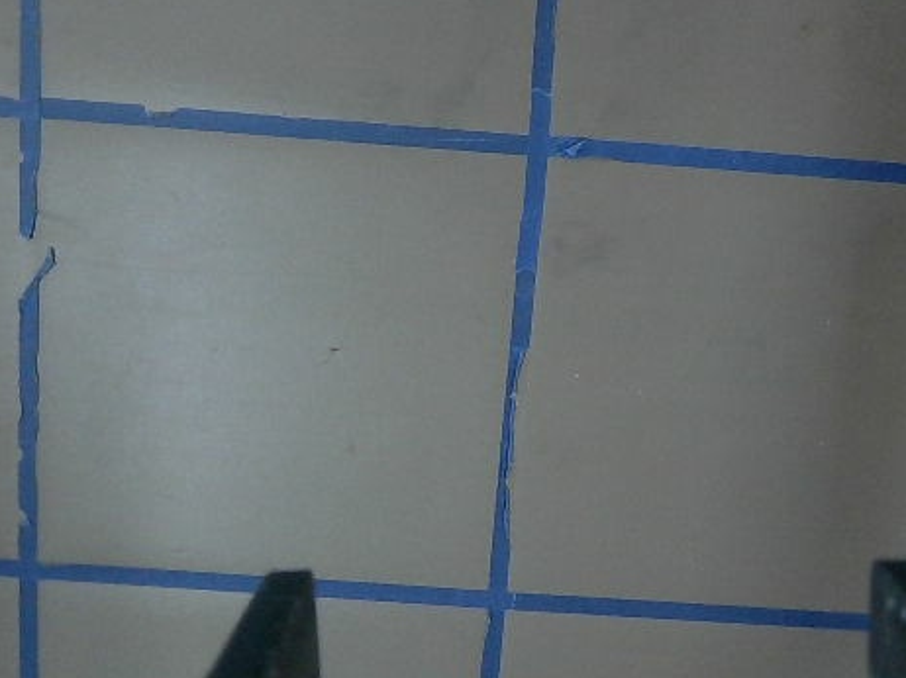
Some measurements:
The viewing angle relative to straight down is 14 deg.
